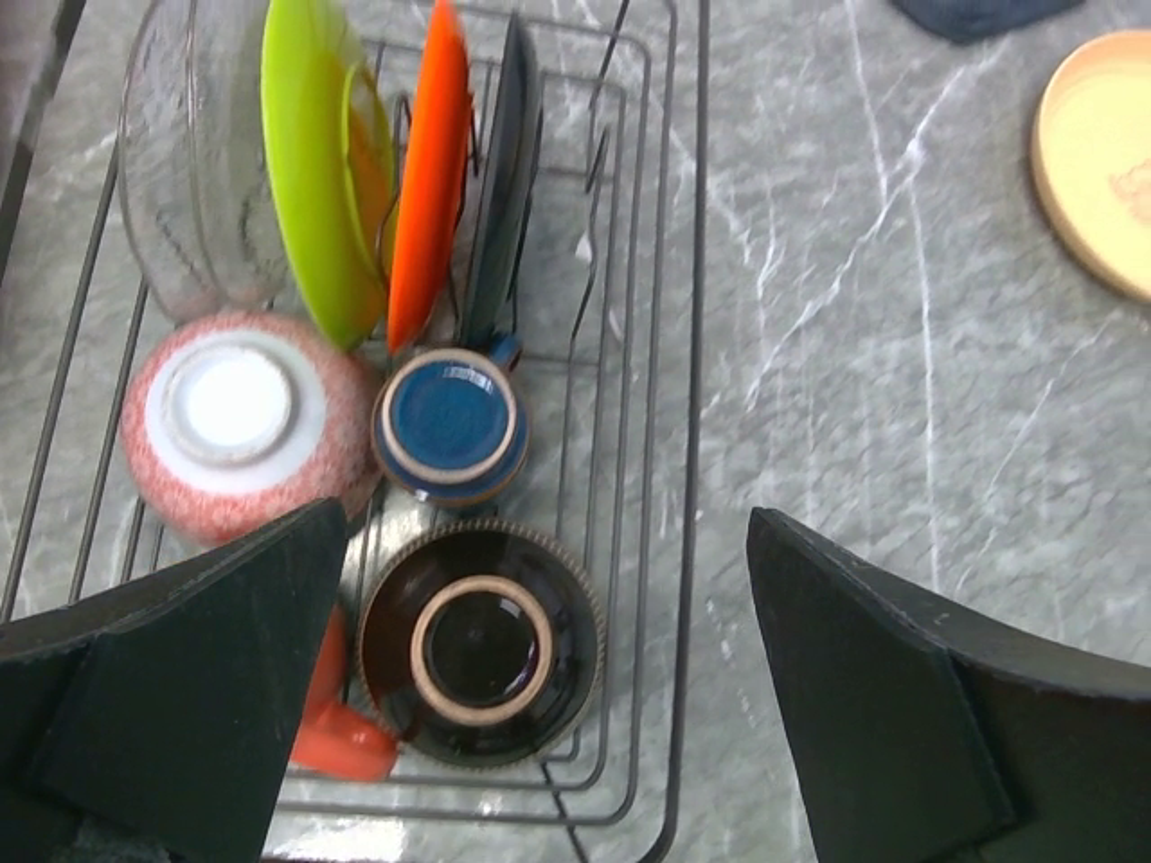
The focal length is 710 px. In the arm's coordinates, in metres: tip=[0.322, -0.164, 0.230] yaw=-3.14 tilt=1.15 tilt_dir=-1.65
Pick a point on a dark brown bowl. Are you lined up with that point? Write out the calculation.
Dark brown bowl: pixel (477, 637)
Going straight down, the gripper lands at: (500, 568)
Error right in the picture ≈ -0.008 m
Error up in the picture ≈ -0.027 m
Picture right, in the arm's axes = (cos(yaw), sin(yaw)) = (cos(-3.14), sin(-3.14)) = (-1.000, -0.002)
Picture up, in the arm's axes = (-sin(yaw), cos(yaw)) = (0.002, -1.000)
Move = error right × picture right + error up × picture up = -0.008 × (-1.000, -0.002) + (-0.027) × (0.002, -1.000) = (0.008, 0.027) m
Goal = tip + move = (0.322, -0.164) + (0.008, 0.027) = (0.330, -0.137) m
Distance to move = √(0.008² + 0.027²) = 0.028 m
Lined up (within 0.02 m)? 0.028 ≥ 0.02, so no
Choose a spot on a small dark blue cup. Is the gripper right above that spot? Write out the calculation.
Small dark blue cup: pixel (452, 423)
Going straight down, the gripper lands at: (500, 568)
Error right in the picture ≈ -0.022 m
Error up in the picture ≈ 0.051 m
Picture right, in the arm's axes = (cos(yaw), sin(yaw)) = (cos(-3.14), sin(-3.14)) = (-1.000, -0.002)
Picture up, in the arm's axes = (-sin(yaw), cos(yaw)) = (0.002, -1.000)
Move = error right × picture right + error up × picture up = -0.022 × (-1.000, -0.002) + 0.051 × (0.002, -1.000) = (0.022, -0.051) m
Goal = tip + move = (0.322, -0.164) + (0.022, -0.051) = (0.344, -0.215) m
Distance to move = √(0.022² + (-0.051)²) = 0.056 m
Lined up (within 0.02 m)? 0.056 ≥ 0.02, so no
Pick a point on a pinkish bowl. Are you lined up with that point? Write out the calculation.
Pinkish bowl: pixel (225, 423)
Going straight down, the gripper lands at: (500, 568)
Error right in the picture ≈ -0.110 m
Error up in the picture ≈ 0.052 m
Picture right, in the arm's axes = (cos(yaw), sin(yaw)) = (cos(-3.14), sin(-3.14)) = (-1.000, -0.002)
Picture up, in the arm's axes = (-sin(yaw), cos(yaw)) = (0.002, -1.000)
Move = error right × picture right + error up × picture up = -0.110 × (-1.000, -0.002) + 0.052 × (0.002, -1.000) = (0.110, -0.052) m
Goal = tip + move = (0.322, -0.164) + (0.110, -0.052) = (0.432, -0.216) m
Distance to move = √(0.110² + (-0.052)²) = 0.122 m
Lined up (within 0.02 m)? 0.122 ≥ 0.02, so no
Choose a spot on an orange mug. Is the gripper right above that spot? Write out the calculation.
Orange mug: pixel (344, 734)
Going straight down, the gripper lands at: (500, 568)
Error right in the picture ≈ -0.055 m
Error up in the picture ≈ -0.062 m
Picture right, in the arm's axes = (cos(yaw), sin(yaw)) = (cos(-3.14), sin(-3.14)) = (-1.000, -0.002)
Picture up, in the arm's axes = (-sin(yaw), cos(yaw)) = (0.002, -1.000)
Move = error right × picture right + error up × picture up = -0.055 × (-1.000, -0.002) + (-0.062) × (0.002, -1.000) = (0.055, 0.062) m
Goal = tip + move = (0.322, -0.164) + (0.055, 0.062) = (0.377, -0.102) m
Distance to move = √(0.055² + 0.062²) = 0.083 m
Lined up (within 0.02 m)? 0.083 ≥ 0.02, so no
